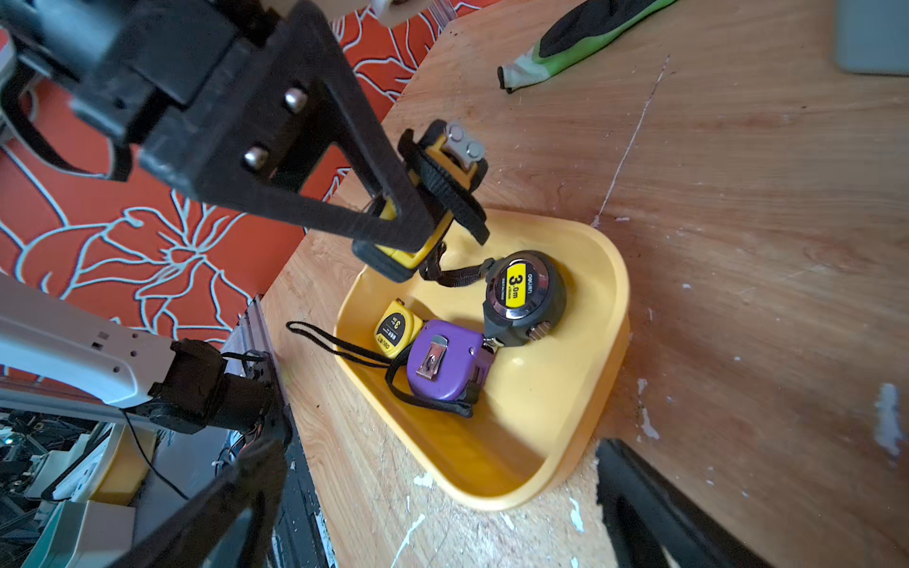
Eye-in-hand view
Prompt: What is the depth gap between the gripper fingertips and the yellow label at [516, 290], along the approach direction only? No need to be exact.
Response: Approximately 143 millimeters.

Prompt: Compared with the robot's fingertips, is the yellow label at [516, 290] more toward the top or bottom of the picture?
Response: Top.

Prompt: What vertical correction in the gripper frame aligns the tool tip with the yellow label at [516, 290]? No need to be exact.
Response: 25 millimeters down.

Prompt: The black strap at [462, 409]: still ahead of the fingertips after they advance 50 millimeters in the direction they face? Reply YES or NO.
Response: YES.

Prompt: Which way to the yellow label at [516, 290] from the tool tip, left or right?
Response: Right.

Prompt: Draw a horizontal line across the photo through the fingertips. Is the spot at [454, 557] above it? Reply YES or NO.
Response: NO.

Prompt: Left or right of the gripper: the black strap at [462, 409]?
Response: Right.

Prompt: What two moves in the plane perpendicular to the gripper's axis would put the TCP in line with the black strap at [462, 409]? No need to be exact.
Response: 11 millimeters right / 96 millimeters down.

